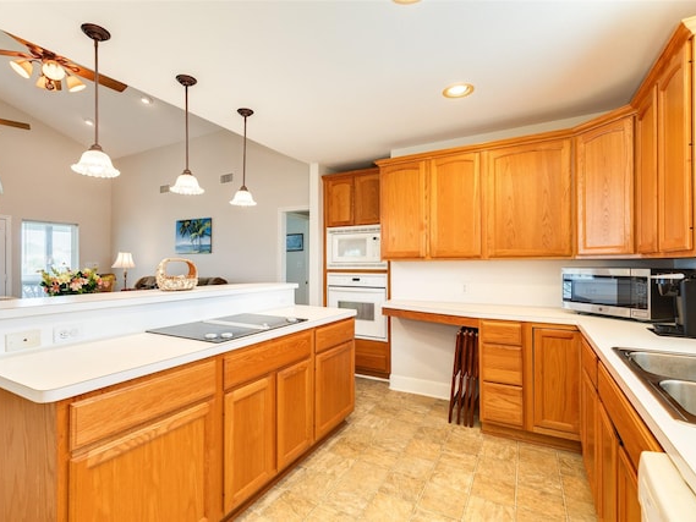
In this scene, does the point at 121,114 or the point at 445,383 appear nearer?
the point at 445,383

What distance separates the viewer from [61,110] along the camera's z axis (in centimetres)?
567

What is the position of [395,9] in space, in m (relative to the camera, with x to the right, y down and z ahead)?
(0.22, -1.19, 1.59)

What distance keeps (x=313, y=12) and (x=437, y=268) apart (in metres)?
2.45

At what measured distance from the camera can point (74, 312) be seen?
58.8 inches

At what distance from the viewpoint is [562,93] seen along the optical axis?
2414 mm

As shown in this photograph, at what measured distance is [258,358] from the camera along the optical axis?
176cm

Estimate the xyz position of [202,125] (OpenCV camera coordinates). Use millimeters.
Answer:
(-2473, -2296, 5590)

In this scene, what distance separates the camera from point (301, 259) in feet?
21.6

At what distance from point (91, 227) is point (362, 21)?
7.53 meters

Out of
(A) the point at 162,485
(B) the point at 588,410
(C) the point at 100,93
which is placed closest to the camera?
(A) the point at 162,485

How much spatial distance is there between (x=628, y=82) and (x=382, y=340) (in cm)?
292

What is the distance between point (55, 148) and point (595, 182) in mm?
8449

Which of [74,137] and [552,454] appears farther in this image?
[74,137]

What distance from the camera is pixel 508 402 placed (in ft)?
8.26

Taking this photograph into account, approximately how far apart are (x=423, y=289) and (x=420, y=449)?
1.52 m

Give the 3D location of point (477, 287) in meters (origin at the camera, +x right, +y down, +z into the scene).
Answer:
(1.23, 0.26, 3.24)

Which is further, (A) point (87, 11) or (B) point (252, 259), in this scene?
(B) point (252, 259)

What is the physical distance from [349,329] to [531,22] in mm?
2154

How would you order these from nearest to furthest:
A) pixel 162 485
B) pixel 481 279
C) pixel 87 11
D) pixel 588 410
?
pixel 162 485
pixel 87 11
pixel 588 410
pixel 481 279

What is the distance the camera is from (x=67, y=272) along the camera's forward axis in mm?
3039

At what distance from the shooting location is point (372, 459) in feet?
7.45

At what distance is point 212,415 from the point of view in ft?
4.91
